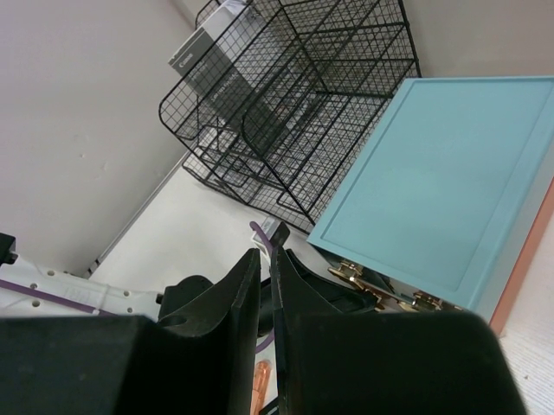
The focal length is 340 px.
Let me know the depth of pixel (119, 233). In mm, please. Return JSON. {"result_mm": 911}
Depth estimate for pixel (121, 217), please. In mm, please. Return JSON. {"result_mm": 978}
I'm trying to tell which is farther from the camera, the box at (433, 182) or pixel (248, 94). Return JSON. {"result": "pixel (248, 94)"}
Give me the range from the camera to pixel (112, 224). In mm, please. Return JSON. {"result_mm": 969}
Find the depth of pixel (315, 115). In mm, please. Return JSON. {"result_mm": 708}
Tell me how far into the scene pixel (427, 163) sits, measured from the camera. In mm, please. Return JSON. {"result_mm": 323}
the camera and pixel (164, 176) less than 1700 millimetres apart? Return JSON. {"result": true}
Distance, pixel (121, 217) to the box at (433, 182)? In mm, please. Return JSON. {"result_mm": 894}
